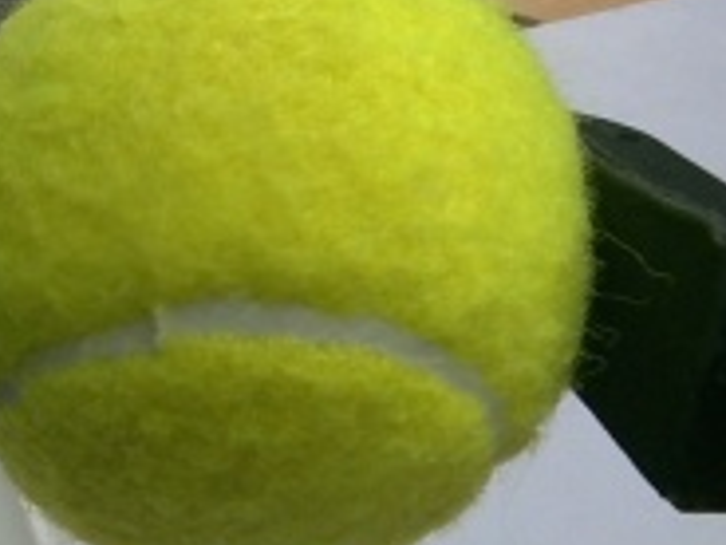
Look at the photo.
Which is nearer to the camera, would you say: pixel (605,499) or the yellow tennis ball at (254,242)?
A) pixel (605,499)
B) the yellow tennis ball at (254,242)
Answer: B)
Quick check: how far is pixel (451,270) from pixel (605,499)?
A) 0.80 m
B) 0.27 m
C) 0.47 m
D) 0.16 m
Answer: B)
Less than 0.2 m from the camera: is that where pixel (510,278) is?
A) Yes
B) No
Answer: A)
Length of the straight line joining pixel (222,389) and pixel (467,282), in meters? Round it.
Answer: 0.02 m
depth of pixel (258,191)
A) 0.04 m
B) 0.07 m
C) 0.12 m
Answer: B)
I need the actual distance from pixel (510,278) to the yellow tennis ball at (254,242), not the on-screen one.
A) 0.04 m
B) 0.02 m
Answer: B)
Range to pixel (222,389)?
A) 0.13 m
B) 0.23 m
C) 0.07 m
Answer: C)
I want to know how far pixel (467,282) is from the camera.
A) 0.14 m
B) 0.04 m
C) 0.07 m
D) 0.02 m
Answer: C)
